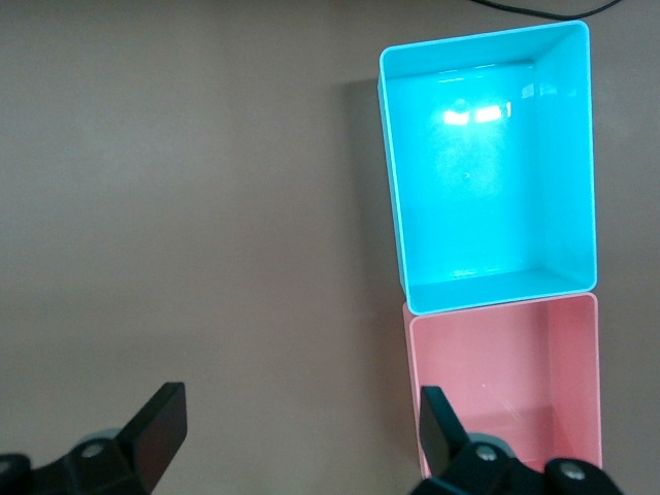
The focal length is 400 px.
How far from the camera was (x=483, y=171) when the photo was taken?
1.888ft

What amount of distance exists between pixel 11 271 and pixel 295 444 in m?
0.503

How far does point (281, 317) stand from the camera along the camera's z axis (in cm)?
60.1

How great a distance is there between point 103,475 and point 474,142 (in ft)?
1.895

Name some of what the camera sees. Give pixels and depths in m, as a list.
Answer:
- blue bin (397, 206): 0.486 m

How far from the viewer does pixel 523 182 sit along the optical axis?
578mm

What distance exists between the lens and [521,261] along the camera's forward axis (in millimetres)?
596

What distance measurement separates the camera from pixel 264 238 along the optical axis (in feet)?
1.911

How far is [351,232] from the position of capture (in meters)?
0.583

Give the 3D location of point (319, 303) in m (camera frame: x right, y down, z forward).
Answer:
(-0.020, 0.082, 0.599)

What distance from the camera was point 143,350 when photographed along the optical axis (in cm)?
60.6

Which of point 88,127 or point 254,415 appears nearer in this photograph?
point 88,127

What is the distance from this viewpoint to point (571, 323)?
55.9 cm

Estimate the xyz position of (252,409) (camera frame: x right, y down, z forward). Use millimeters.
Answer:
(-126, 252, 624)

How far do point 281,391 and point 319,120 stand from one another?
41.1 cm

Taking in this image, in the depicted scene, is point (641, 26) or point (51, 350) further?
point (51, 350)

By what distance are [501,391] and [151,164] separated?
2.074 feet
